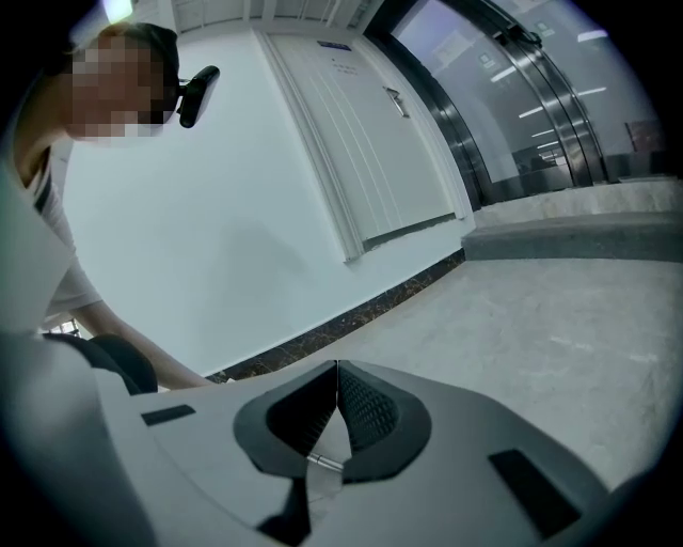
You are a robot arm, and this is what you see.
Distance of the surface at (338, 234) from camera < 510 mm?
No

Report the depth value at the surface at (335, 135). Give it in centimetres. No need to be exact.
67 cm

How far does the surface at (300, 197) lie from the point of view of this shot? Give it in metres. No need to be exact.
0.60 m

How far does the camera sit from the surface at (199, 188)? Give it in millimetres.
442 mm

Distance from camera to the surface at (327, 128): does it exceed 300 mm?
Yes

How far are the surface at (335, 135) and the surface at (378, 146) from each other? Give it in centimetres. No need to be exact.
27 cm

